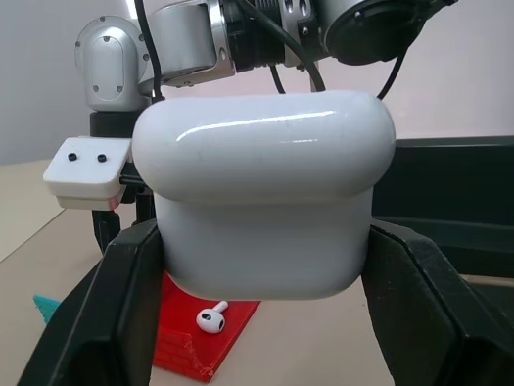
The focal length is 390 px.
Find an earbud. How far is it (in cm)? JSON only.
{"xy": [210, 320], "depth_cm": 24.8}
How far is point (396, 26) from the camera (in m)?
0.25
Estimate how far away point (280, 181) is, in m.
0.07
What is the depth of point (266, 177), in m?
0.07
